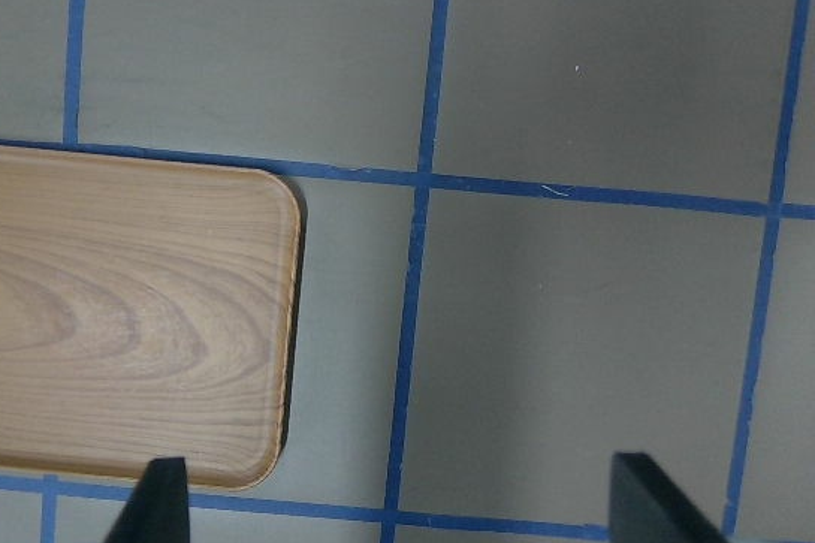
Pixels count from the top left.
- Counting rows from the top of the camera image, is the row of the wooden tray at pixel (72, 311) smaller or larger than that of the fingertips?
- Smaller.
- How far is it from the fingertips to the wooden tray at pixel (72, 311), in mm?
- Approximately 381 mm.
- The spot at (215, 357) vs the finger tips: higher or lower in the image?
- Higher.
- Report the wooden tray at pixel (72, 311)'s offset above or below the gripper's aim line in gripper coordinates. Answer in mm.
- Down by 41 mm.
